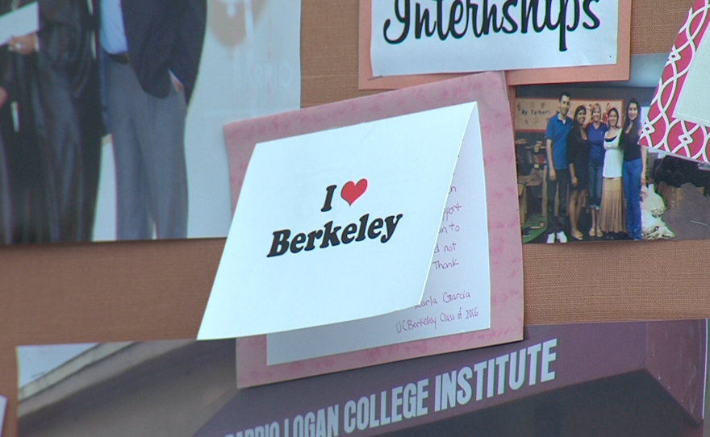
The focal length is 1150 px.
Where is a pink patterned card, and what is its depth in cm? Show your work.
Position in the image: (495, 198)
Endpoints: (314, 375), (486, 72)
Span in the image = √((486 - 314)² + (375 - 72)²) = 348 px
Actual span ≈ 19.5 cm
Distance from the camera = focal length · actual span / span in the image = 1150 · 19.5 / 348 = 64.4 cm
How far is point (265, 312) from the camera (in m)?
0.61
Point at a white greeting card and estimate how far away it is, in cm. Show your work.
Position in the image: (336, 224)
Endpoints: (198, 338), (474, 113)
Span in the image = √((474 - 198)² + (338 - 113)²) = 356 px
Actual span ≈ 19.5 cm
Distance from the camera = focal length · actual span / span in the image = 1150 · 19.5 / 356 = 63.0 cm
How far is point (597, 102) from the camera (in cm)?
62.6
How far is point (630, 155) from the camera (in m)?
0.62
